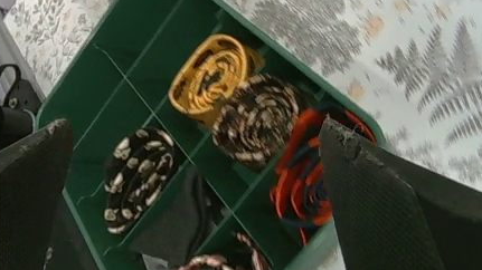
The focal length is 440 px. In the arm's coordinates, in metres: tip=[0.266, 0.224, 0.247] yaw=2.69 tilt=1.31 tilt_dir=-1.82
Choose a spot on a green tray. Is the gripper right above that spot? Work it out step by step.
Green tray: pixel (116, 66)
Where the gripper would land: (391, 190)
Gap right in the picture: about -0.231 m
Gap up in the picture: about 0.132 m
Picture right, in the arm's axes = (cos(yaw), sin(yaw)) = (cos(2.69), sin(2.69)) = (-0.900, 0.436)
Picture up, in the arm's axes = (-sin(yaw), cos(yaw)) = (-0.436, -0.900)
Move = gap right * picture right + gap up * picture up = -0.231 * (-0.900, 0.436) + 0.132 * (-0.436, -0.900) = (0.150, -0.220) m
New position = tip + move = (0.266, 0.224) + (0.150, -0.220) = (0.416, 0.004) m
Distance to move = sqrt(0.150^2 + (-0.220)^2) = 0.266 m
Lined up (within 0.02 m)? 0.266 >= 0.02, so no
